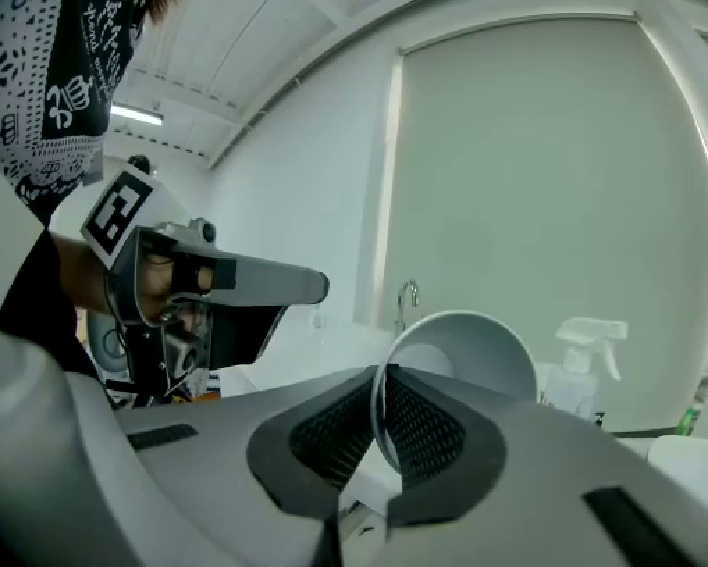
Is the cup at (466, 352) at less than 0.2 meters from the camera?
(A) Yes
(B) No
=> (A)
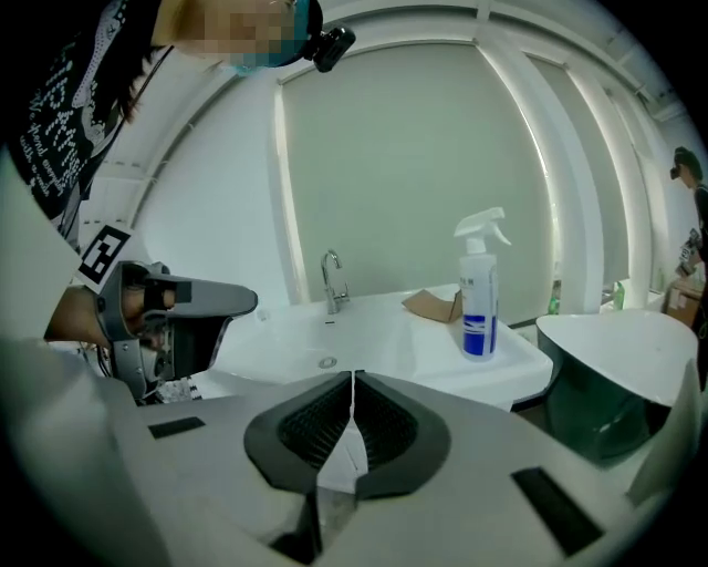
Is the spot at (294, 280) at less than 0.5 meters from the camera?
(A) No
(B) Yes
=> (A)
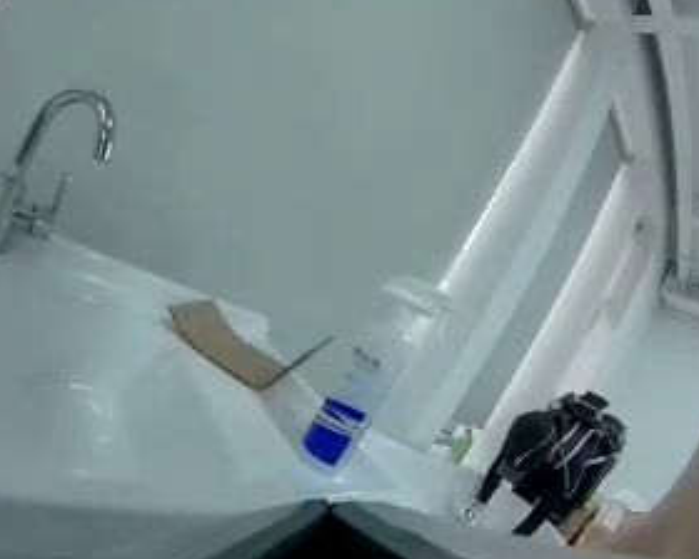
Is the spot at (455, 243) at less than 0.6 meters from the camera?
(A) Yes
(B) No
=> (B)
